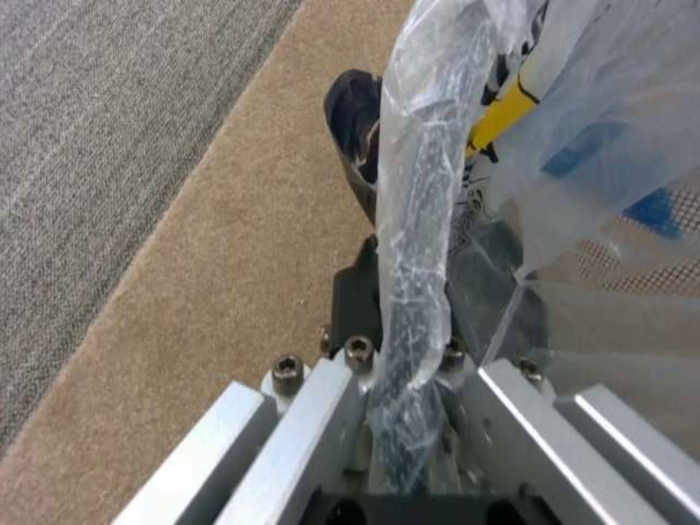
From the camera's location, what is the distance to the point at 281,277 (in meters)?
0.348

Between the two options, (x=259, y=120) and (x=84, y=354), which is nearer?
(x=84, y=354)

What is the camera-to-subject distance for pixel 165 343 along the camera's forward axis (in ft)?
1.075

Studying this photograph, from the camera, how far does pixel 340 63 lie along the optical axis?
0.430 m

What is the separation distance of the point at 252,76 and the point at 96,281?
241 mm

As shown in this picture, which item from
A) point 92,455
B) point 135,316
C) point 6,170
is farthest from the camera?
point 6,170

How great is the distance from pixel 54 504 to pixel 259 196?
0.867 feet

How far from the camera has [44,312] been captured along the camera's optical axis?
0.339 metres

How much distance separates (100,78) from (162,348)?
11.16 inches

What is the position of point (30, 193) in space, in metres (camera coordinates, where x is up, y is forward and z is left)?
(0.058, 0.378, 0.345)

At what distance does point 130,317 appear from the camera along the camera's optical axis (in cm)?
33.4

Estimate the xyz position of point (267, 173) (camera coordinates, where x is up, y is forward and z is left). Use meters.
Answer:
(0.074, 0.383, 0.089)

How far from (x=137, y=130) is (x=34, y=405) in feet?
0.764

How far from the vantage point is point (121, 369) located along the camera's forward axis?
0.320 m

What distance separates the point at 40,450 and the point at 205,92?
1.028 feet

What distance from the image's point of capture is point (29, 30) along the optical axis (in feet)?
1.471

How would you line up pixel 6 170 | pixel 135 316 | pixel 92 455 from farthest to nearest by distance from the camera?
pixel 6 170, pixel 135 316, pixel 92 455

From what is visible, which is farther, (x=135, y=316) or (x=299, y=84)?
(x=299, y=84)

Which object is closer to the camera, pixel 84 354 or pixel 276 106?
pixel 84 354

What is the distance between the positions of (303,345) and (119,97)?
32.4 centimetres

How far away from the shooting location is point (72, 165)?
0.390 m

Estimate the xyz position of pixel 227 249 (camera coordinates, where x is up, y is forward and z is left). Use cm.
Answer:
(1.2, 35.6, 12.4)

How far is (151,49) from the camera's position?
0.443m
